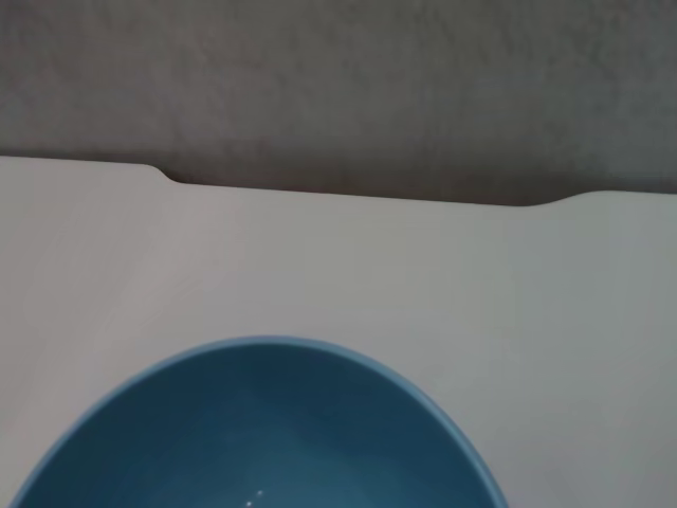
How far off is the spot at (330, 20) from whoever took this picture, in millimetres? 453 mm
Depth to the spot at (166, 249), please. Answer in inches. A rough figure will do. 20 in
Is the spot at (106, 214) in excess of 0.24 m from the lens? yes
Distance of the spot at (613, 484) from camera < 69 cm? yes
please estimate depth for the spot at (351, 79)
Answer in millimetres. 483 mm
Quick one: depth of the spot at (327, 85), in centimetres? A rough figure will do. 49 cm
